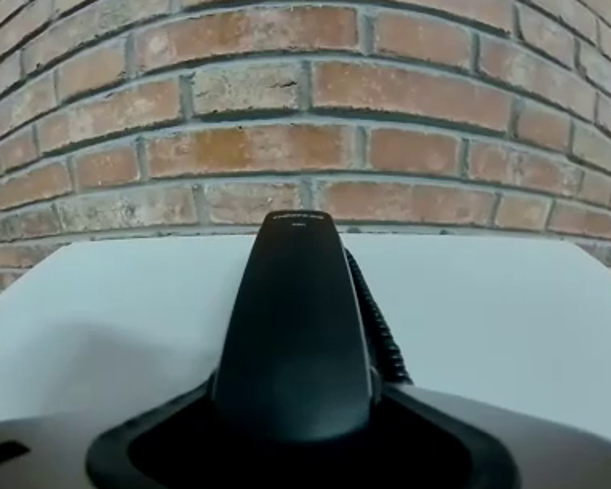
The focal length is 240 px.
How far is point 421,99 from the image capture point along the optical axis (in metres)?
0.212

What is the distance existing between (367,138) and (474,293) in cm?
17.8

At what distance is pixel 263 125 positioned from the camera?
0.739 ft

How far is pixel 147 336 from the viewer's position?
149 millimetres

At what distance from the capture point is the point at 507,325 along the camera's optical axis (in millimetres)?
150

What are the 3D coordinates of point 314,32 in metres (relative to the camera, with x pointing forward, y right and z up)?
(0.186, 0.010, 0.198)

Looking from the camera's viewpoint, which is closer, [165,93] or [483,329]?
[483,329]

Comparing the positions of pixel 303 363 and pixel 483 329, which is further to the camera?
pixel 483 329

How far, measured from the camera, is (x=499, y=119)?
0.706 feet

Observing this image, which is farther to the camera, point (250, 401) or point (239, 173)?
point (239, 173)

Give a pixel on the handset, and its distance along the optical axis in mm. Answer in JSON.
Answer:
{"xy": [296, 317], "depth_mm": 105}

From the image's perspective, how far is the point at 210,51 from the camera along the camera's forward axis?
0.191 metres

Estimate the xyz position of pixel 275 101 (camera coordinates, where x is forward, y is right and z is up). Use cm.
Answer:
(21.5, -2.8, 13.9)

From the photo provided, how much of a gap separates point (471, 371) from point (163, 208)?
328 millimetres

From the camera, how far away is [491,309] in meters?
0.167

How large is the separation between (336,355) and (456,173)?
0.253m

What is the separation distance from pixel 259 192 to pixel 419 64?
0.210m

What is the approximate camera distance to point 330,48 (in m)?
0.193
